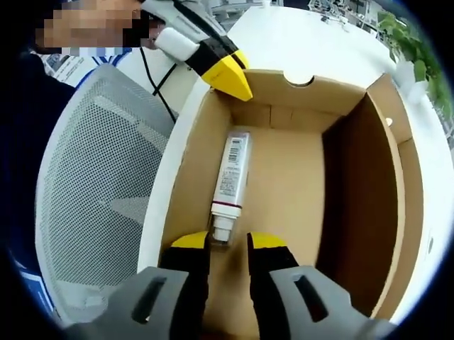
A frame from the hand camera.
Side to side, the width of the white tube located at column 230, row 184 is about 0.028 meters.
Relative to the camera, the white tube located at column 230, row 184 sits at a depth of 0.138 meters.
